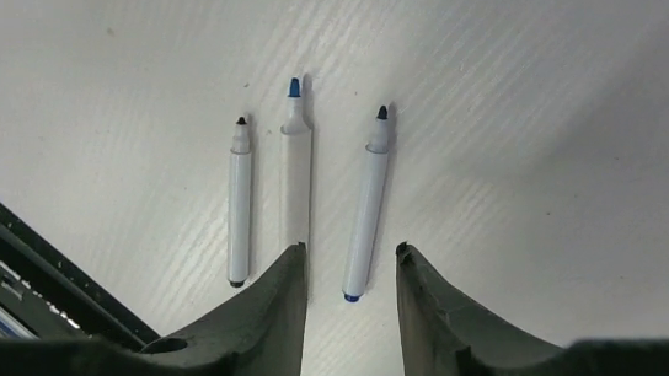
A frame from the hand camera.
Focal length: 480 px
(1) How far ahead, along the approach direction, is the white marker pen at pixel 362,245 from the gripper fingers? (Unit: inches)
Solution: ~1.2 inches
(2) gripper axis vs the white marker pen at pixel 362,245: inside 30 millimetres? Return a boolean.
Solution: false
